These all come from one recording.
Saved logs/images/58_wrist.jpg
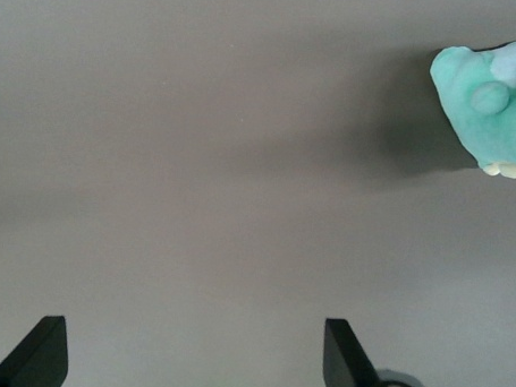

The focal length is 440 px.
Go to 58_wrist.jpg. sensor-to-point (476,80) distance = 0.350 m
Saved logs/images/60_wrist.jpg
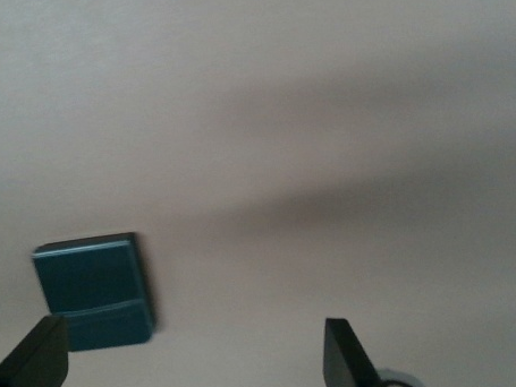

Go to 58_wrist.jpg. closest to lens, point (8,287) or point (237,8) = point (237,8)
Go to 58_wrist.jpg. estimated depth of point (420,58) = 0.407 m
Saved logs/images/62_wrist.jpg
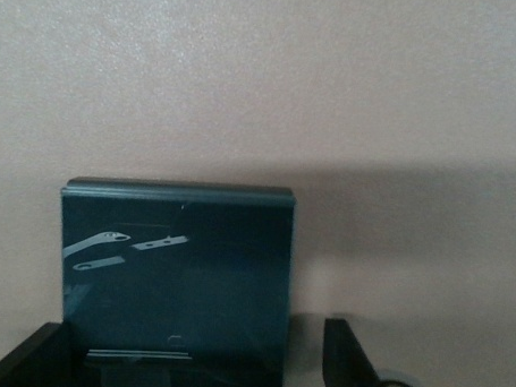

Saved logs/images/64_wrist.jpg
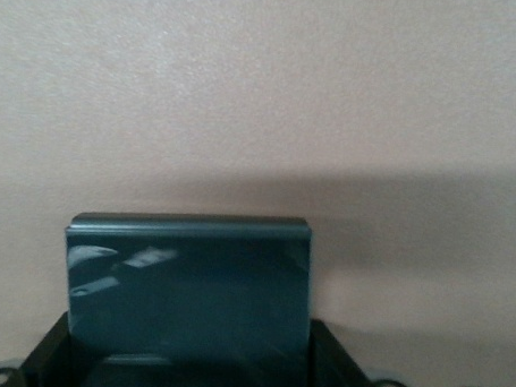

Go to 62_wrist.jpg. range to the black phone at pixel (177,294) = 0.135 m
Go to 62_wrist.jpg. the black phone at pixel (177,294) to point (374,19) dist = 0.106 m
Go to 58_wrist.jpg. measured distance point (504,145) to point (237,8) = 0.243 m
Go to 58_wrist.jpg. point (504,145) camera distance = 0.356 m
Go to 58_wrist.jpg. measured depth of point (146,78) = 0.382 m
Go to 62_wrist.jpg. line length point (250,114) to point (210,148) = 0.017 m
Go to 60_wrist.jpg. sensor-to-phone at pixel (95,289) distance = 0.302 m
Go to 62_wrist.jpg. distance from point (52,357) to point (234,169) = 0.082 m
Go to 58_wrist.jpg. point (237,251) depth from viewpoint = 0.479 m
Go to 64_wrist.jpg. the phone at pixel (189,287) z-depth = 0.125 m
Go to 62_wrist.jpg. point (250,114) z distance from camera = 0.143 m
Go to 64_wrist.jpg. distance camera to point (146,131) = 0.138 m
